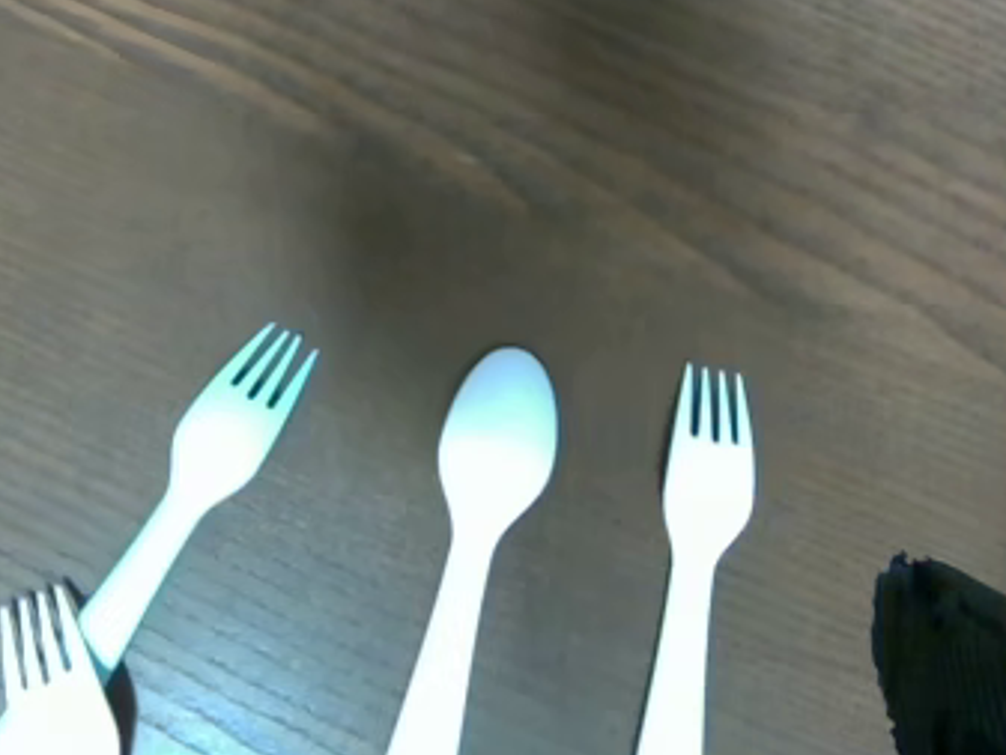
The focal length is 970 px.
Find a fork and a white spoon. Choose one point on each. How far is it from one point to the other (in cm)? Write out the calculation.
Fork: pixel (231, 428), depth ~ 27.5 cm
White spoon: pixel (503, 419), depth ~ 28.3 cm
Difference in the image plane ~ 7.8 cm
Depth difference = 28.3 - 27.5 = 0.8 cm
Total distance = sqrt(difference in the image plane**2 + depth difference**2) = sqrt(7.8**2 + 0.8**2) = 7.8 cm
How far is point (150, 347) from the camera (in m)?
0.292
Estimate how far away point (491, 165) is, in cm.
30.9
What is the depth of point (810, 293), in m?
0.305
